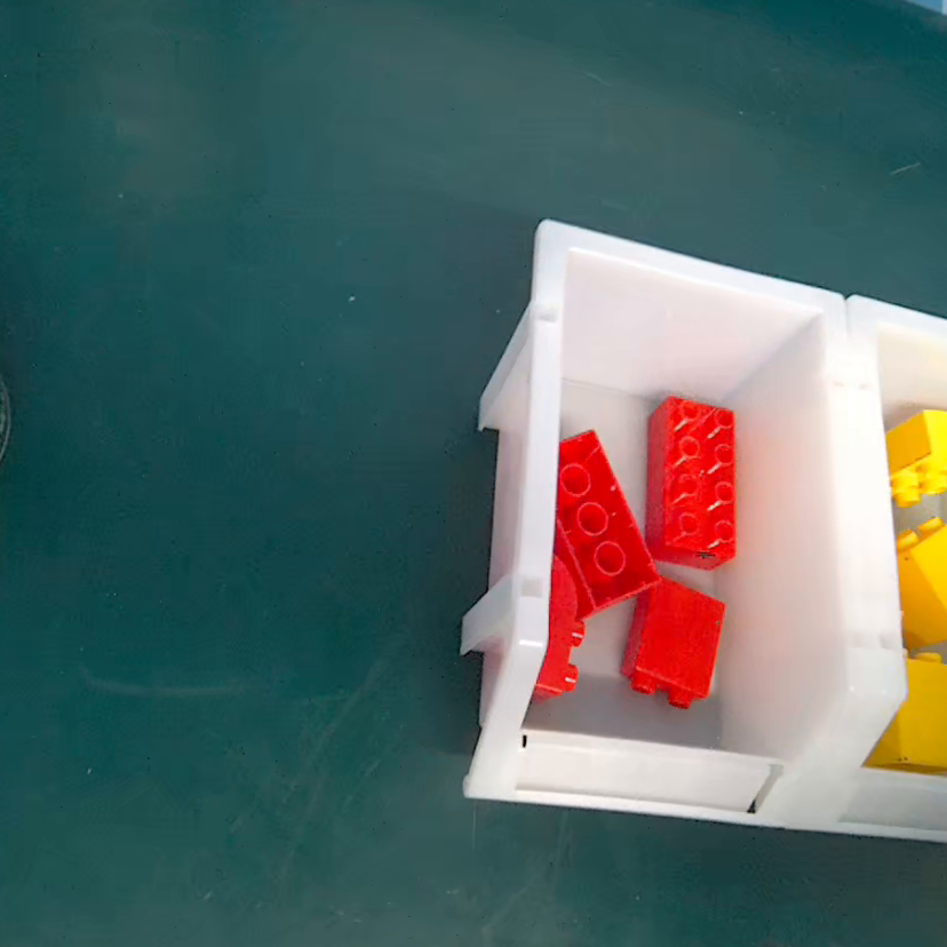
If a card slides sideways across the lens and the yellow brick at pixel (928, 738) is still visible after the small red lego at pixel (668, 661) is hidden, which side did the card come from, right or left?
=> left
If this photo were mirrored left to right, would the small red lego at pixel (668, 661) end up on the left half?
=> yes
